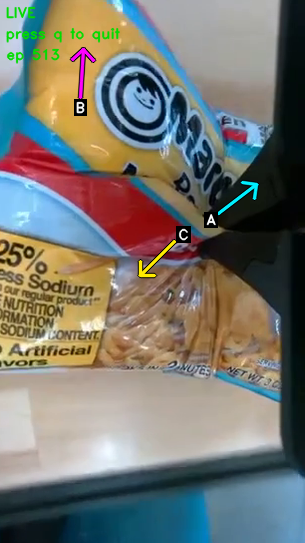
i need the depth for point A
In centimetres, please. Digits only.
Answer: 6.7
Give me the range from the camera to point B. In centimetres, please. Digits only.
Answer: 8.3
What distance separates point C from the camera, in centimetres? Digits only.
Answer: 10.1
